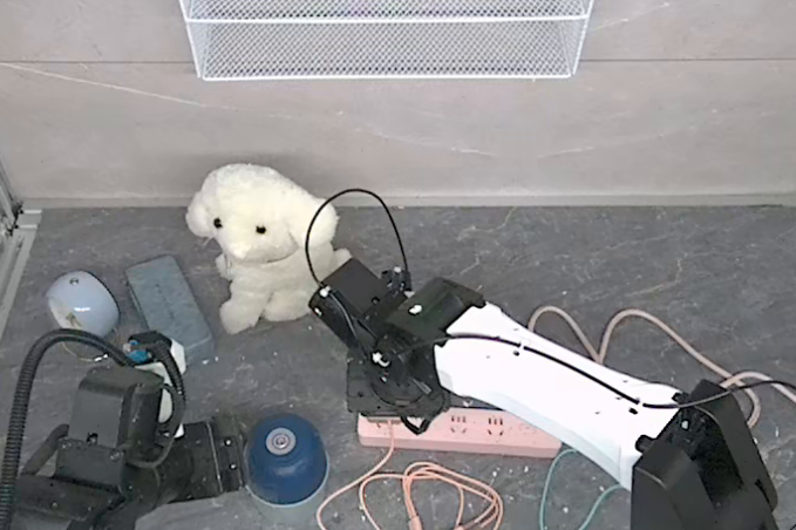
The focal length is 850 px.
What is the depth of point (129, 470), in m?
0.65
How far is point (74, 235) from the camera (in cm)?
120.6
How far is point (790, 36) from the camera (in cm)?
106.3
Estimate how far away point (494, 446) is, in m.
0.96
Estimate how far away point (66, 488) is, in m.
0.58
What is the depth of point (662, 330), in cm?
108.7
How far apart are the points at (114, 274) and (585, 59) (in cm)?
66.1
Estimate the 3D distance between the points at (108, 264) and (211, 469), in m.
0.54
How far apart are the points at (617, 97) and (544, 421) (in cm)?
65.3
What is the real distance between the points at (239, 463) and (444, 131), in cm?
60.6
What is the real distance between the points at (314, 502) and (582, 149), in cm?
63.3
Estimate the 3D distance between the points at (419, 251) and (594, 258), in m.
0.24
